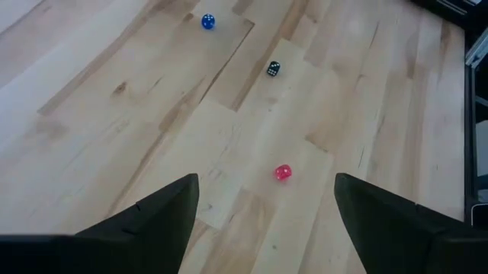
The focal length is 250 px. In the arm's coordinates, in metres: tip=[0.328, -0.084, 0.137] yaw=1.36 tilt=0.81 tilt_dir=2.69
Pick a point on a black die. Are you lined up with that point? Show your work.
Black die: pixel (273, 68)
Where the gripper would land if lowered vertically: (220, 220)
Error right in the image ≈ 0.060 m
Error up in the image ≈ 0.192 m
Image right, in the arm's axes = (cos(yaw), sin(yaw)) = (cos(1.36), sin(1.36)) = (0.209, 0.978)
Image up, in the arm's axes = (-sin(yaw), cos(yaw)) = (-0.978, 0.209)
Move = error right × image right + error up × image up = 0.060 × (0.209, 0.978) + 0.192 × (-0.978, 0.209) = (-0.175, 0.099) m
Target = tip + move = (0.328, -0.084) + (-0.175, 0.099) = (0.153, 0.015) m
Distance to move = √((-0.175)² + 0.099²) = 0.201 m
Lined up (within 0.02 m)? 0.201 ≥ 0.02, so no
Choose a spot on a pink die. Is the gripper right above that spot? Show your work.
Pink die: pixel (284, 170)
Where the gripper would land if lowered vertically: (220, 220)
Error right in the image ≈ 0.065 m
Error up in the image ≈ 0.053 m
Image right, in the arm's axes = (cos(yaw), sin(yaw)) = (cos(1.36), sin(1.36)) = (0.209, 0.978)
Image up, in the arm's axes = (-sin(yaw), cos(yaw)) = (-0.978, 0.209)
Move = error right × image right + error up × image up = 0.065 × (0.209, 0.978) + 0.053 × (-0.978, 0.209) = (-0.038, 0.075) m
Target = tip + move = (0.328, -0.084) + (-0.038, 0.075) = (0.290, -0.009) m
Distance to move = √((-0.038)² + 0.075²) = 0.084 m
Lined up (within 0.02 m)? 0.084 ≥ 0.02, so no
